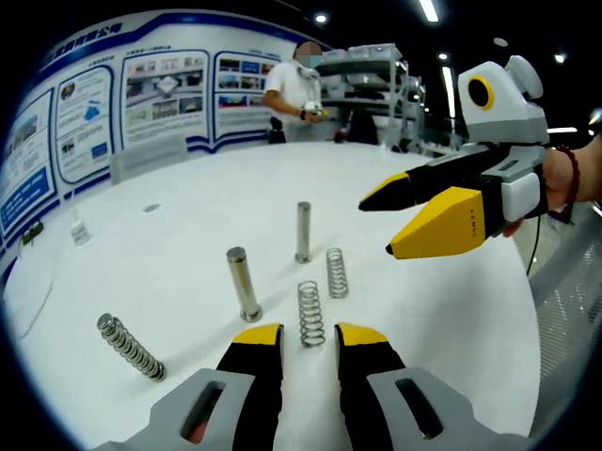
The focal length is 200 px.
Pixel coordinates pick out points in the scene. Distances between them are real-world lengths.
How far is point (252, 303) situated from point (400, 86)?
382.5 cm

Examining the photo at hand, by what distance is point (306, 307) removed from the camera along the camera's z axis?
0.462 feet

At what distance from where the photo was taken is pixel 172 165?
74.8 cm

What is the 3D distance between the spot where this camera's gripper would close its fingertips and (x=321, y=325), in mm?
12

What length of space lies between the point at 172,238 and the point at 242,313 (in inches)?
6.46

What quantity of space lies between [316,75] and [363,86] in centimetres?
259.5

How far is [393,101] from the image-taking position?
5.230 feet

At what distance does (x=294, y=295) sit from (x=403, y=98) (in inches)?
138.20

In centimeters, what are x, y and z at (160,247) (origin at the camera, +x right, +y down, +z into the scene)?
(-18.2, 2.2, 20.2)

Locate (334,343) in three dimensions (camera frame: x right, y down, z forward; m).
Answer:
(0.019, 0.075, 0.117)

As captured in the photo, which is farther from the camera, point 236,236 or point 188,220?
point 188,220

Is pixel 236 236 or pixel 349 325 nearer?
pixel 349 325

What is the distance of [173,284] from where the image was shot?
154 mm

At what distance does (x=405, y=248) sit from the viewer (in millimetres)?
80

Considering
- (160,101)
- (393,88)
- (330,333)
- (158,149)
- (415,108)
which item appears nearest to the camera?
(330,333)

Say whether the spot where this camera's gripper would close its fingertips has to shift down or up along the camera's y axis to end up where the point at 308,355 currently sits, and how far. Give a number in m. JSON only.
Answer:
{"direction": "down", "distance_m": 0.021}

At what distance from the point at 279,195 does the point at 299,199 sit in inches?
1.59

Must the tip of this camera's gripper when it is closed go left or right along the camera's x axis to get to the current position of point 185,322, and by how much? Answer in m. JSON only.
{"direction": "left", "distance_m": 0.095}

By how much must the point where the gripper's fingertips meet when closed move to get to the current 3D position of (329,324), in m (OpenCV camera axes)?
(0.014, 0.009, 0.015)

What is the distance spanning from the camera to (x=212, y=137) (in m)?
1.87

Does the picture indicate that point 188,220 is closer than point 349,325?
No

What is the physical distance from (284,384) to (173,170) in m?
0.81

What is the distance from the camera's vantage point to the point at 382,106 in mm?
1950

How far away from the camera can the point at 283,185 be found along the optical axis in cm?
40.4

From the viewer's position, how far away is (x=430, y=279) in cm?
16.6

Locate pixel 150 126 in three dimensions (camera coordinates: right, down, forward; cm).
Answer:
(-147.6, -99.0, 126.9)

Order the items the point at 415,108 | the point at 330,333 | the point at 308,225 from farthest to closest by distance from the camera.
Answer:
the point at 415,108, the point at 308,225, the point at 330,333
